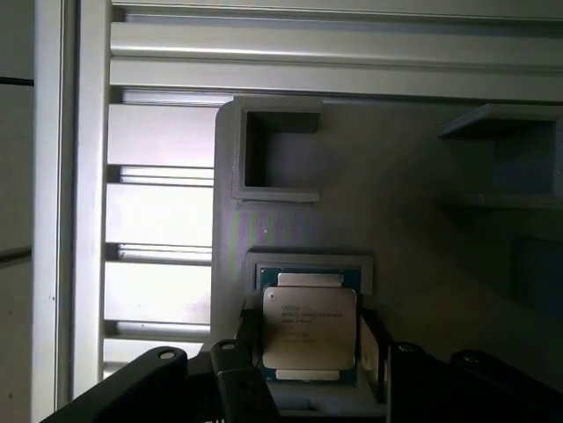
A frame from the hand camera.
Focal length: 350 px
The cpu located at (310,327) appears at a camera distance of 15.5cm.
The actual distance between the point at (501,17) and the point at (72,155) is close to 22.7cm.
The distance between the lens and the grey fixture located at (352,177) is 16.7cm.
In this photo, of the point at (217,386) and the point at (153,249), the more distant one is the point at (153,249).
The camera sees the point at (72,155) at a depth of 17.8cm.
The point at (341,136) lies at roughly 16.7cm from the camera.
